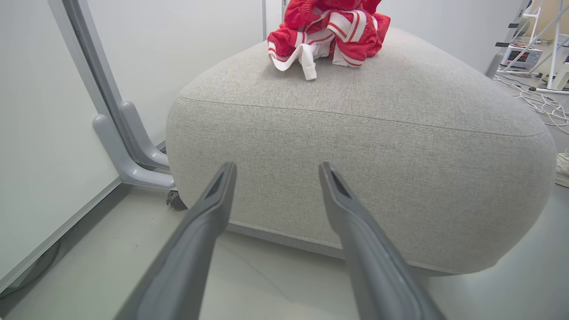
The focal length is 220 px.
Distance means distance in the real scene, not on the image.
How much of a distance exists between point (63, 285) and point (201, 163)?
402 mm

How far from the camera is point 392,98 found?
26.0 centimetres

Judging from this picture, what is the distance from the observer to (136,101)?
568mm

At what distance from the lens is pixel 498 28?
102.0cm

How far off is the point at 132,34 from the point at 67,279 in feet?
1.854

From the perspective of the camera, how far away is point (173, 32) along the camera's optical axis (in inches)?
25.50

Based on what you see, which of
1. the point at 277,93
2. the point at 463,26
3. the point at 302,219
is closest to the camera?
the point at 277,93

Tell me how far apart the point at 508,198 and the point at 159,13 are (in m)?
0.823

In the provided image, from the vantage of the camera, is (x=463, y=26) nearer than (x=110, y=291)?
No

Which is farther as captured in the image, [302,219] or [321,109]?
[302,219]

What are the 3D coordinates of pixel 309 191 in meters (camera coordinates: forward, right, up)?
(0.291, 0.032, -0.052)

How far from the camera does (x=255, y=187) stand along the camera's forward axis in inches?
12.31

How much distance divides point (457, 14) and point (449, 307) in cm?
129.5

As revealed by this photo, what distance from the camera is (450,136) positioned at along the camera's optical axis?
9.14 inches

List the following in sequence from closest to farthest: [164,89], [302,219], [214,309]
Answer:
[302,219] < [214,309] < [164,89]

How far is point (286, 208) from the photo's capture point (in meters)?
0.320

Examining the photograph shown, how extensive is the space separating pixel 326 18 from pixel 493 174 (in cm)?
27.6

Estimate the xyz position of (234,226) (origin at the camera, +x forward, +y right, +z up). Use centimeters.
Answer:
(41.0, -9.5, -14.0)

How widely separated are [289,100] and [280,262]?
338mm

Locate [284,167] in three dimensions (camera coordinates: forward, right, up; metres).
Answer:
(0.283, -0.001, -0.019)

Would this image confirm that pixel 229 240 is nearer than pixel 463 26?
Yes

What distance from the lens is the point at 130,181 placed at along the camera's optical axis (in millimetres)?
546

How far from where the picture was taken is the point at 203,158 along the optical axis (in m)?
0.314
